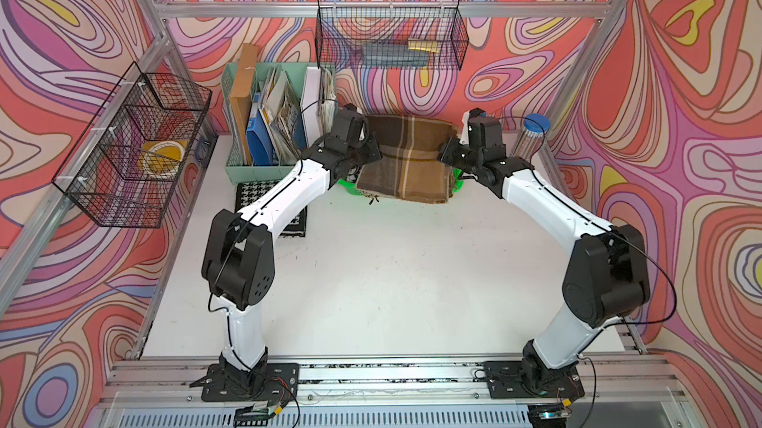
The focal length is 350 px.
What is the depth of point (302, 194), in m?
0.581
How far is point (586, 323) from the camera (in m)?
0.493
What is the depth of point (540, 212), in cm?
56.4
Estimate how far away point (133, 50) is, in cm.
85.0
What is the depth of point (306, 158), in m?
0.643
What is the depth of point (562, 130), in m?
1.162
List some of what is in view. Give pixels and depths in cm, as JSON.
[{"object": "aluminium base rail", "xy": [398, 394], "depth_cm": 74.0}, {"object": "brown cardboard folder", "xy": [241, 99], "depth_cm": 84.7}, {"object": "blue folder", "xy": [261, 150], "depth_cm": 98.0}]
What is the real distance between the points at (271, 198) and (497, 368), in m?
0.624
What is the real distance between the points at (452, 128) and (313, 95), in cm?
38.5
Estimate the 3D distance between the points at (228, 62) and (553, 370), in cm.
109.5
